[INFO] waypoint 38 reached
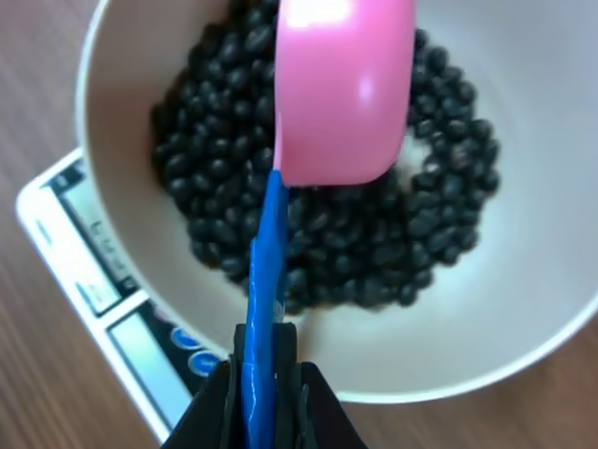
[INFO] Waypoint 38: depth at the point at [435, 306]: 16.5 centimeters
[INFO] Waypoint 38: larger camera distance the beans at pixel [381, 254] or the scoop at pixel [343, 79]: the beans
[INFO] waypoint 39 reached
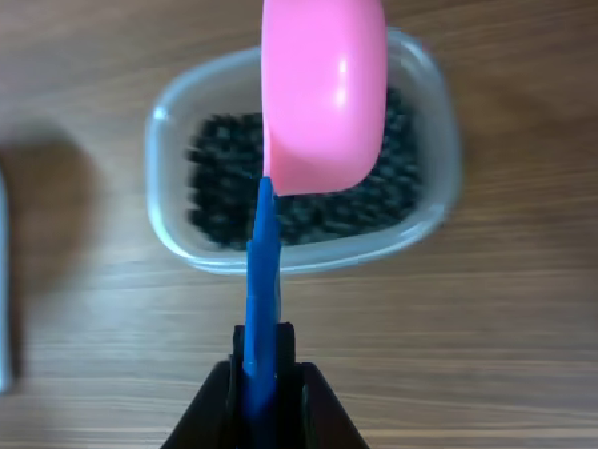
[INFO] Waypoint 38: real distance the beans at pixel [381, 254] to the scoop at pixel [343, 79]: 7.4 centimeters
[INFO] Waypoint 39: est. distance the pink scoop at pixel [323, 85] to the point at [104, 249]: 26.6 centimeters
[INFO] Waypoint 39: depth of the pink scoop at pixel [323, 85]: 11.0 centimeters
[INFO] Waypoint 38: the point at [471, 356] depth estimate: 13.4 centimeters
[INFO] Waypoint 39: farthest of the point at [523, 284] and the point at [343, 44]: the point at [523, 284]
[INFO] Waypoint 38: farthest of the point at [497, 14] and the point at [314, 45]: the point at [497, 14]
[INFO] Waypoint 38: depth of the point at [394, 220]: 17.3 centimeters
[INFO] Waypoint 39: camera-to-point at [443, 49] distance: 28.6 centimeters
